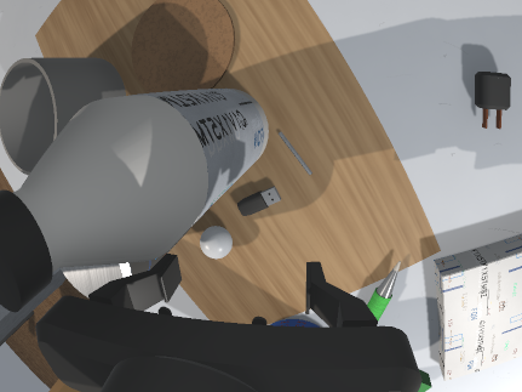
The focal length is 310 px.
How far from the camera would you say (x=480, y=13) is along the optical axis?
0.536 ft

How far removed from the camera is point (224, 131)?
147mm

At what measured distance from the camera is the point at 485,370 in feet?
0.89

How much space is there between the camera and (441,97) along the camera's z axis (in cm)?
19.5

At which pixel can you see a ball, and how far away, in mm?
(216,241), 250 mm

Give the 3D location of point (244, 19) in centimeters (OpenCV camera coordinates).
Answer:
(-1.5, -13.3, 21.0)

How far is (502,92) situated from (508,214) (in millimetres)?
112

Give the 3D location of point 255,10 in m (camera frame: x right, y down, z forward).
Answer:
(-0.008, -0.139, 0.205)

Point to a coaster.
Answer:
(183, 42)

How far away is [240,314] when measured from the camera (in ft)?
1.00

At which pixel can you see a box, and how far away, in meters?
(500,299), 0.208 meters

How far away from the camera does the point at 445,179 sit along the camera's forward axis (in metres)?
0.21

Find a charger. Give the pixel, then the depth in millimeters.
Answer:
(491, 94), 166 millimeters

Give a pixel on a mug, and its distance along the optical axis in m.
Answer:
(35,104), 0.233 m

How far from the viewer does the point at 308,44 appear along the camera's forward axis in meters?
0.21

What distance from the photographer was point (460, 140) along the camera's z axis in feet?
0.66

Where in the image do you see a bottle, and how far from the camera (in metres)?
(114,187), 0.086 metres

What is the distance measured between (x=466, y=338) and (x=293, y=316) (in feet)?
0.58
